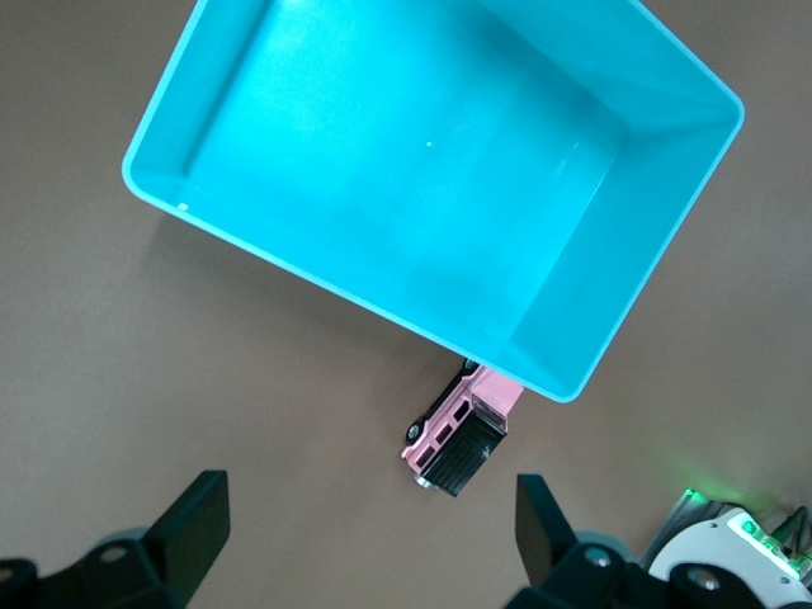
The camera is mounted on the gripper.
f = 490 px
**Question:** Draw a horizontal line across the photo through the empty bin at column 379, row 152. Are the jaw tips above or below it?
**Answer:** Below

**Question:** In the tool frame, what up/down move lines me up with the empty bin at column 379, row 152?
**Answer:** Up: 150 mm

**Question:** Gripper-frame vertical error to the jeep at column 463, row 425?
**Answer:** Down: 65 mm

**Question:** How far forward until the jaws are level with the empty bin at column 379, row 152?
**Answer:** 223 mm

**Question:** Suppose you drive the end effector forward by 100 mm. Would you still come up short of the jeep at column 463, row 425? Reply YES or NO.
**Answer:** YES

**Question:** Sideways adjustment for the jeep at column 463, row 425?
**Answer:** Right: 58 mm

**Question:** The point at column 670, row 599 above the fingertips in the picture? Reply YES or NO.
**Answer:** NO

